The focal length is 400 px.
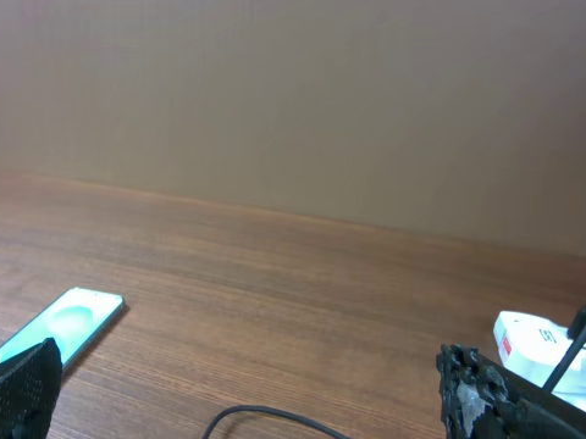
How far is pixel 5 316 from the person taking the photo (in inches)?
14.45

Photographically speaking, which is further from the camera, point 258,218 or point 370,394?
point 258,218

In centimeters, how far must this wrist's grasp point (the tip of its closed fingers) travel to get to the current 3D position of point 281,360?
27.9

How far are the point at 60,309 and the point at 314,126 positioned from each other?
1.372 ft

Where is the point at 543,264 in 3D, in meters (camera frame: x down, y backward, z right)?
(0.061, -0.572, 0.338)

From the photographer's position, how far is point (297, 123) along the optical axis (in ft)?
1.988

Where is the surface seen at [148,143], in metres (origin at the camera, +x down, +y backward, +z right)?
(-0.133, -0.666, -0.252)

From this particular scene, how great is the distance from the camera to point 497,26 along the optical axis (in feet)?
1.682

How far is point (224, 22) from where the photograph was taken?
0.567 m

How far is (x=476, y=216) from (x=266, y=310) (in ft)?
1.200

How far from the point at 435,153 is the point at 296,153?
7.91 inches

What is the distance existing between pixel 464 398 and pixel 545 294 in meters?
0.490

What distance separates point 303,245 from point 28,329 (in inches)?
13.53

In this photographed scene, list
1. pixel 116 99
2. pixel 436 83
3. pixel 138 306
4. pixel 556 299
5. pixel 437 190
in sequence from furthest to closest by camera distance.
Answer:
pixel 116 99
pixel 437 190
pixel 436 83
pixel 556 299
pixel 138 306

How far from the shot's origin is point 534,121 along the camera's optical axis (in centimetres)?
54.8

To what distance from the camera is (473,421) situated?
0.087 meters

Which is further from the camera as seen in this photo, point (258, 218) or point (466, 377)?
point (258, 218)

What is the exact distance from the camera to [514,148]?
1.853 ft

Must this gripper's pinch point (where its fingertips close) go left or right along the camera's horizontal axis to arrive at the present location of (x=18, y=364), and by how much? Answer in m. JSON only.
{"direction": "left", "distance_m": 0.044}

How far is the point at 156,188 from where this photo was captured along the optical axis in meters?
0.698

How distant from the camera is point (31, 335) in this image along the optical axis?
338mm

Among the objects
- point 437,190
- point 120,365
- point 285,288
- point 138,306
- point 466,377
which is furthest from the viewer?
point 437,190

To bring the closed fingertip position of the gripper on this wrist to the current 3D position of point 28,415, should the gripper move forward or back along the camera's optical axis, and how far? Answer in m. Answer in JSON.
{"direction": "back", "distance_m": 0.018}

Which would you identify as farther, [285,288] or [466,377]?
[285,288]

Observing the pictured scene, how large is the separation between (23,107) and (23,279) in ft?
1.412

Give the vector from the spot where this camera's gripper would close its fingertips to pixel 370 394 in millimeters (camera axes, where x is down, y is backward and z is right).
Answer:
(110, -239, 73)

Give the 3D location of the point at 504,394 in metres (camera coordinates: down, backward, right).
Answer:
(0.032, -0.077, 0.039)
